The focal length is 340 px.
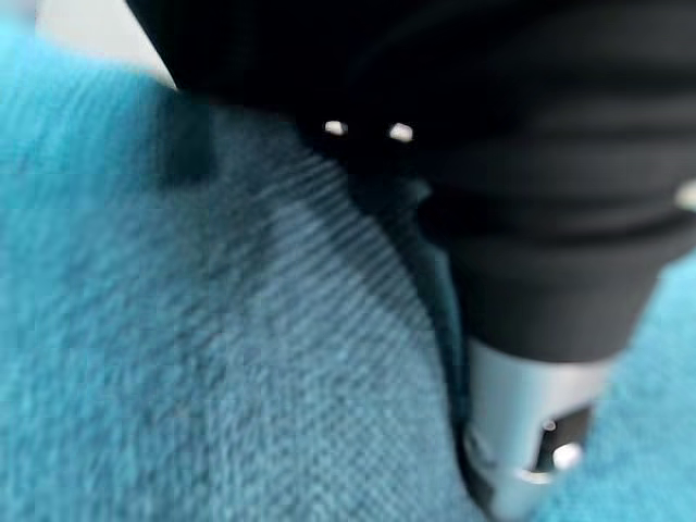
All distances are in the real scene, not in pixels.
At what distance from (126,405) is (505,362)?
2.94 inches

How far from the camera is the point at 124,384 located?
0.068 m

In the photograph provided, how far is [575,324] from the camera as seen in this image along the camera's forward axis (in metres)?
0.062

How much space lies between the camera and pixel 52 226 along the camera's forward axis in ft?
0.259

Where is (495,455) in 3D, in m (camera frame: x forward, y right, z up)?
(0.087, 0.036, -0.044)

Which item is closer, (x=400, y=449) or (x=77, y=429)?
(x=77, y=429)

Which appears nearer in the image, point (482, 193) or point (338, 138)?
point (482, 193)

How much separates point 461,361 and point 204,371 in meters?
0.058

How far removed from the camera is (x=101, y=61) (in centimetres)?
9.7

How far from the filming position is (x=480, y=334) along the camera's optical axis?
7.0 centimetres

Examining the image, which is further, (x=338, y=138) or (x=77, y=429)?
(x=338, y=138)

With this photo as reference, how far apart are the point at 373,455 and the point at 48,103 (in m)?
0.119

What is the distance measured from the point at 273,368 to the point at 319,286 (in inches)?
0.86

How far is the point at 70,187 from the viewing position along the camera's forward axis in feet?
0.263

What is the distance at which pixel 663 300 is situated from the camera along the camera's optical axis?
0.112 meters

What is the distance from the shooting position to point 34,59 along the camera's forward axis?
0.088 m

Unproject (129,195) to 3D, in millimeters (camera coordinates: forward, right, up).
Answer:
(84, -55, 21)

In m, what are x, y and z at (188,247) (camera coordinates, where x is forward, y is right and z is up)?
(0.083, -0.040, 0.008)

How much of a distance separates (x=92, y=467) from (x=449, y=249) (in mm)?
91

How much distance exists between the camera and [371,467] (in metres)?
0.090

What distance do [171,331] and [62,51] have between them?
8.9 centimetres
